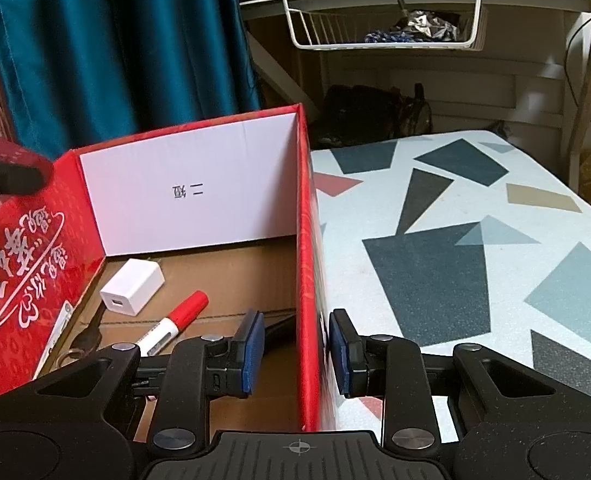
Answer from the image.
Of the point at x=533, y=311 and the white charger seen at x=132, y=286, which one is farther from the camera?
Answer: The white charger seen at x=132, y=286
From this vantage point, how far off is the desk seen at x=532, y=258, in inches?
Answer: 12.0 inches
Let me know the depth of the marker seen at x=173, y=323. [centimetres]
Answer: 28.0 centimetres
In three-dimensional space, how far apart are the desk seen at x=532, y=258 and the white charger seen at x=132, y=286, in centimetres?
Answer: 33.4 centimetres
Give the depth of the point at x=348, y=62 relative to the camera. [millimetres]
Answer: 1133 millimetres
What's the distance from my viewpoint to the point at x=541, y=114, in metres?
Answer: 0.940 metres
